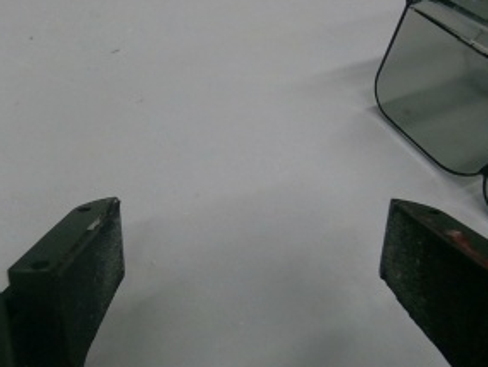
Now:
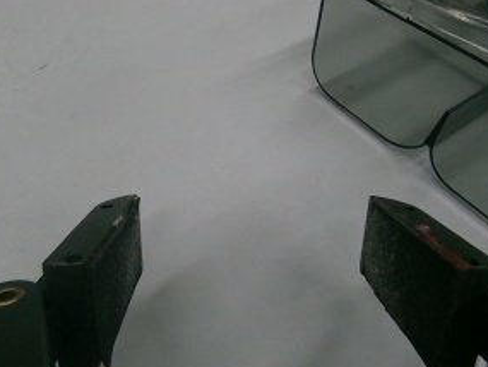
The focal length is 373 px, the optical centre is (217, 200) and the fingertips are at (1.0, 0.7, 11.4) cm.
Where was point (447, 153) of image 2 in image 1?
out of view
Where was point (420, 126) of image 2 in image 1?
[477, 155]
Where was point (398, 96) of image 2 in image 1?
[458, 124]
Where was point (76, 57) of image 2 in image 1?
[146, 46]
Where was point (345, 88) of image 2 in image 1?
[401, 111]
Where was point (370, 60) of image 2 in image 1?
[435, 87]
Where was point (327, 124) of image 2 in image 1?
[381, 143]
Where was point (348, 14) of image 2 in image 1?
[420, 40]
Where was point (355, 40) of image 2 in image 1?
[423, 65]
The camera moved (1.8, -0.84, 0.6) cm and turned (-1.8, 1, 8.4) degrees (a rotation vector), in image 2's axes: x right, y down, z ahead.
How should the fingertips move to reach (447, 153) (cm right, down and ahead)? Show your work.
In image 1: out of view, so can't triangulate
Depth ≈ 13.1 cm
Right of the camera = (x − centre x) × depth / focal length = (447 − 217) × 13.1 / 373 = 8.1 cm
Down from the camera = (y − centre y) × depth / focal length = (153 − 200) × 13.1 / 373 = -1.7 cm
From the fingertips = (right, down, depth) − fingertips = (8.1, -1.7, 13.1) − (1.0, 0.7, 11.4) = (7.1, -2.4, 1.7) cm
Is that point where the fingertips would close? no
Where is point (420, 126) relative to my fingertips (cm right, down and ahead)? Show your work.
In image 1: (477, 155)
Lens distortion: small
Without the rotation = (477, 155) rotated by (1.8, -1, -8.4) degrees = (459, 107)
Parallax in x = 459 − 420 = 39 px
Pixels from centre = 459 − 217 = 242 px
Depth = (focal length × move right − pixels from centre × move ahead) / parallax = (373 × 1.8 − 242 × 0.6) / 39 = (671.4 − 145.2) / 39 = 526.2 / 39 = 13.5 cm
Right of the camera = (x − centre x) × depth / focal length = (420 − 217) × 13.5 / 373 = 7.3 cm
Down from the camera = (y − centre y) × depth / focal length = (126 − 200) × 13.5 / 373 = -2.7 cm
From the fingertips = (right, down, depth) − fingertips = (7.3, -2.7, 13.5) − (1.0, 0.7, 11.4) = (6.3, -3.4, 2.1) cm
Is that point where the fingertips would close? no
